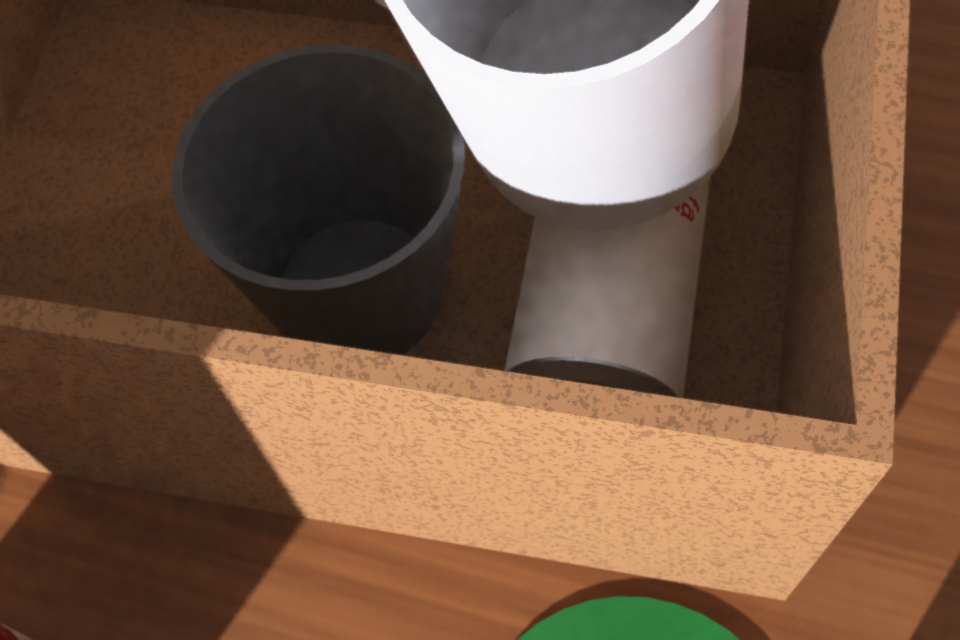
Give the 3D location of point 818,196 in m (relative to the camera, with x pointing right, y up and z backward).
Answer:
(0.100, 0.036, -0.344)

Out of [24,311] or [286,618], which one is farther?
[286,618]

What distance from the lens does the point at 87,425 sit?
1.044 feet

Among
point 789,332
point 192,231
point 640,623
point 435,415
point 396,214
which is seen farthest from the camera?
point 396,214

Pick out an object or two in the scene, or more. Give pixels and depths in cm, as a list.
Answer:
- cup [326, 193]: 38.8 cm

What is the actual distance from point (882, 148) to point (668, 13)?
0.295ft

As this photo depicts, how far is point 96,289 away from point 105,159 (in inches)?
2.12

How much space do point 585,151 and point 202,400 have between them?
10.9 centimetres

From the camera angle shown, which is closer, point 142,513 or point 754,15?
point 142,513

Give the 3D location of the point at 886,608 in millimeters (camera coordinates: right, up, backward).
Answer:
(119, -84, -341)

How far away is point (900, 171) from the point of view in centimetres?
26.7

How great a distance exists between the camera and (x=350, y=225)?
0.401 metres

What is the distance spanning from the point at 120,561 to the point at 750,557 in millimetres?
190

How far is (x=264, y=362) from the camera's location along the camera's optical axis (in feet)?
0.832

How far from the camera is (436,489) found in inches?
12.21

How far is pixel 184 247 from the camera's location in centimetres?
40.5

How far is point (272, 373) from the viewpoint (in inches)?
10.08

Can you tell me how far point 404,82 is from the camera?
1.114 ft
